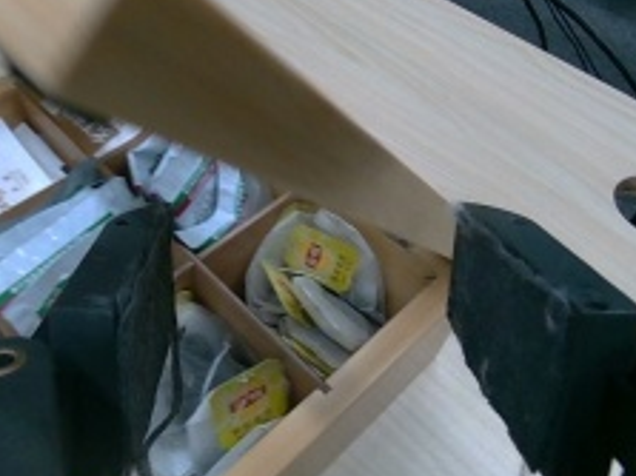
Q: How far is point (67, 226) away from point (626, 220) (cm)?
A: 31.2
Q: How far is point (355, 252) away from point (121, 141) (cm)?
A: 11.9
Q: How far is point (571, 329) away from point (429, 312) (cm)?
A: 16.6
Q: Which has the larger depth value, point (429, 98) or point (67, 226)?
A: point (429, 98)
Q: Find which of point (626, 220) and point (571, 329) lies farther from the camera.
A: point (626, 220)
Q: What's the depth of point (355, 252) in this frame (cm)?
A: 26.4
